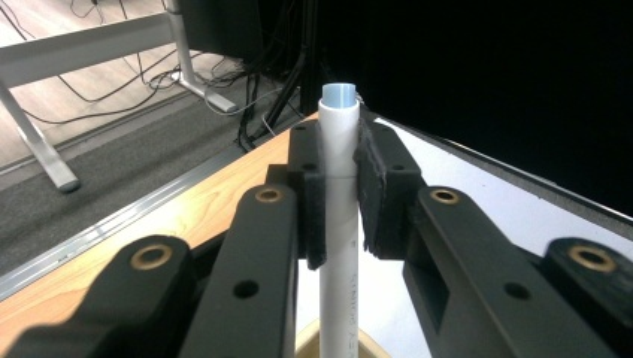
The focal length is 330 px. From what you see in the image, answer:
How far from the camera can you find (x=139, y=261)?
6.3cm

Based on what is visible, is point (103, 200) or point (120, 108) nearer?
point (103, 200)

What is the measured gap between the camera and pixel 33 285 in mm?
312

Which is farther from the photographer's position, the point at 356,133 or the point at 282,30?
the point at 282,30

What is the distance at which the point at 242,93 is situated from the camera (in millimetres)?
1799

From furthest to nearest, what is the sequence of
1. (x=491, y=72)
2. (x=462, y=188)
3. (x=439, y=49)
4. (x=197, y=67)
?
(x=197, y=67) → (x=439, y=49) → (x=491, y=72) → (x=462, y=188)

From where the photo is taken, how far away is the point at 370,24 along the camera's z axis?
1.265 meters

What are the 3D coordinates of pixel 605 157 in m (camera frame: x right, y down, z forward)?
(0.851, -0.064, 0.947)

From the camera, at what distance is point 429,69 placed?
3.851 ft

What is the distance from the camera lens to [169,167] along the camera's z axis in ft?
4.369

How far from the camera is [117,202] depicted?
1183 mm

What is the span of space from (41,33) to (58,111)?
966mm

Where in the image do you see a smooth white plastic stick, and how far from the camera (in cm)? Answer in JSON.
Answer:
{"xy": [338, 224], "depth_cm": 10.8}

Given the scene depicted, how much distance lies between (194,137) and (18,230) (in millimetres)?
700

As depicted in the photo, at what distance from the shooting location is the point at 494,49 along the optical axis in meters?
1.028

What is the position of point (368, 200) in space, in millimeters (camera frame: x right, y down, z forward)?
(15, 6, 93)

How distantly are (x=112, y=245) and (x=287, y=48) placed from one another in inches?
59.93

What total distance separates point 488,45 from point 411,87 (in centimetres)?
29.4
